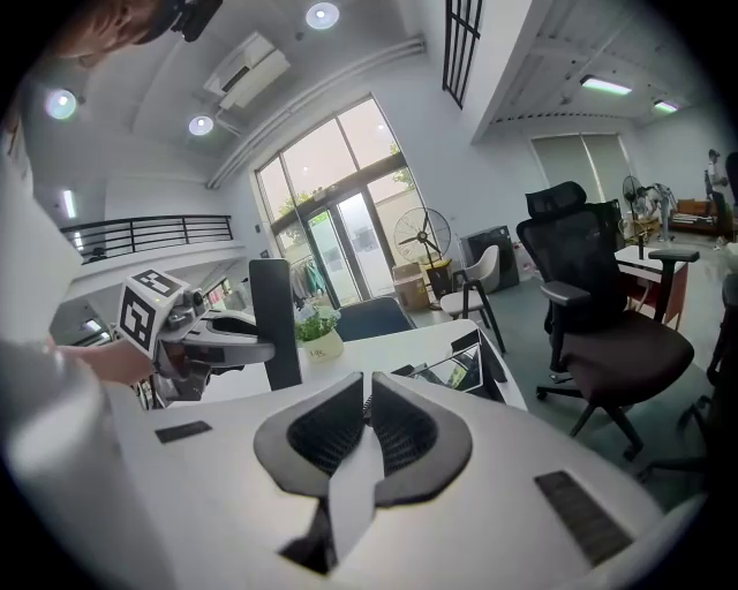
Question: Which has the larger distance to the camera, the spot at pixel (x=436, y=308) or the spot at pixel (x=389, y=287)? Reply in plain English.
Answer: Farther: the spot at pixel (x=389, y=287)

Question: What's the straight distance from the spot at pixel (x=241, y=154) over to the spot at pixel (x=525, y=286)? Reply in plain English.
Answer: Roughly 6.4 m.

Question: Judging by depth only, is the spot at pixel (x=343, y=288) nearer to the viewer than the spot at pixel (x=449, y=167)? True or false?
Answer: false

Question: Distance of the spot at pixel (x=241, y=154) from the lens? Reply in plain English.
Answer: Around 3.1 m.

